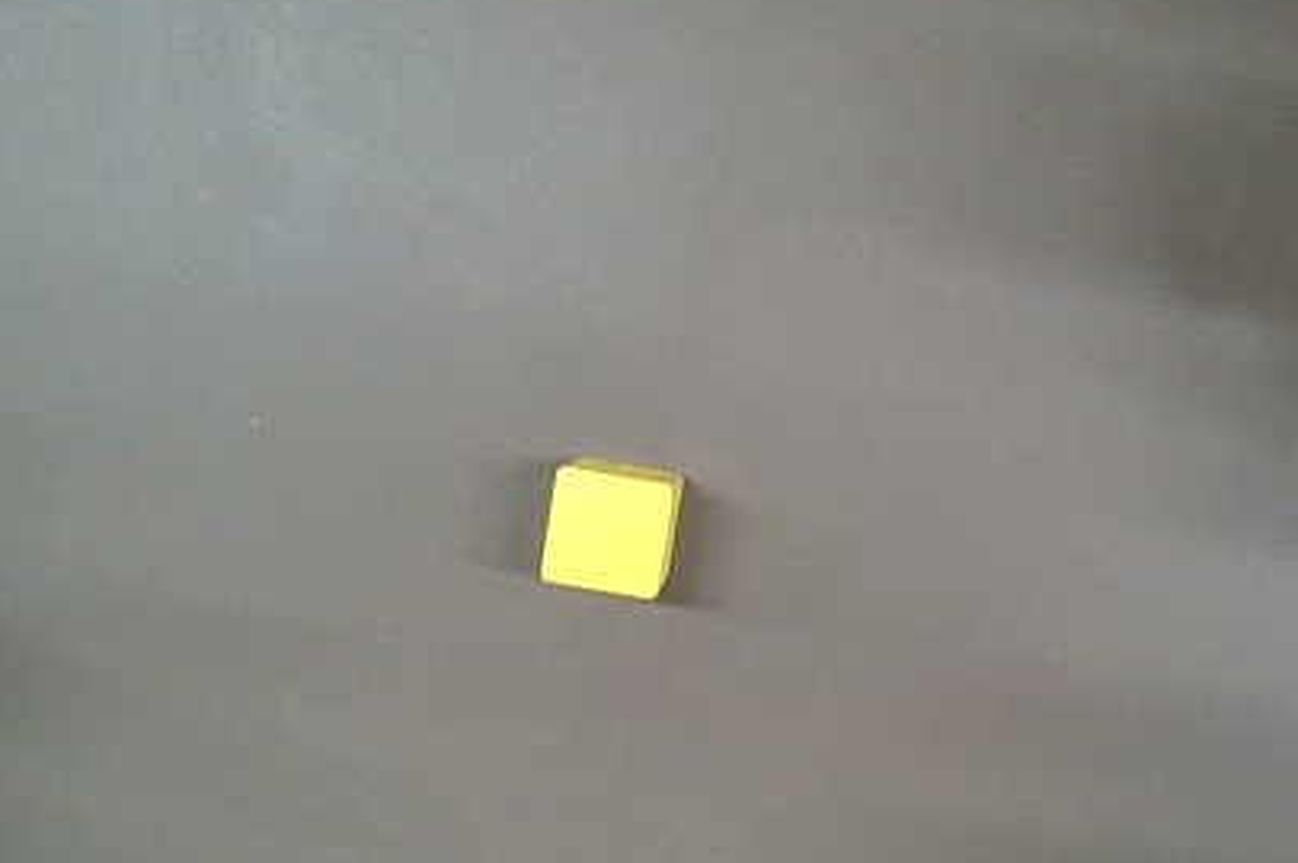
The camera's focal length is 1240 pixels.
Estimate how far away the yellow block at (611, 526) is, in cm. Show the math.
Actual span ~ 5.2 cm
Opposite edges: (601, 589), (622, 466)
Apparent span = sqrt((622 - 601)**2 + (589 - 466)**2) = 125 px
Depth = focal length * actual span / apparent span = 1240 * 5.2 / 125 = 51.6 cm
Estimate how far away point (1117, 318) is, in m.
0.547
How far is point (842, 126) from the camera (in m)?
0.538
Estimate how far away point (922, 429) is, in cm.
55.6
